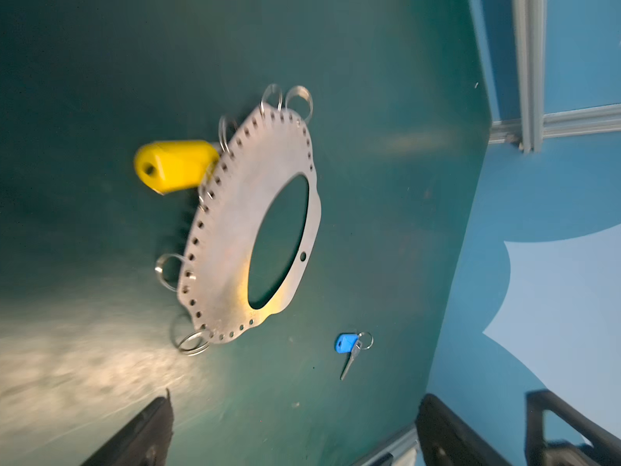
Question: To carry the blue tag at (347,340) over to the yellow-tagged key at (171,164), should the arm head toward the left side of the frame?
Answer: yes

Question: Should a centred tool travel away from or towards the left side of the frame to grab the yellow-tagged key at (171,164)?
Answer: towards

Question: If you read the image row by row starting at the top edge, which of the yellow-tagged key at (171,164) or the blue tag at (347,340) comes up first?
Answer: the yellow-tagged key

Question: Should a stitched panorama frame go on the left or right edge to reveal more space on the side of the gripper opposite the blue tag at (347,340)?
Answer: left

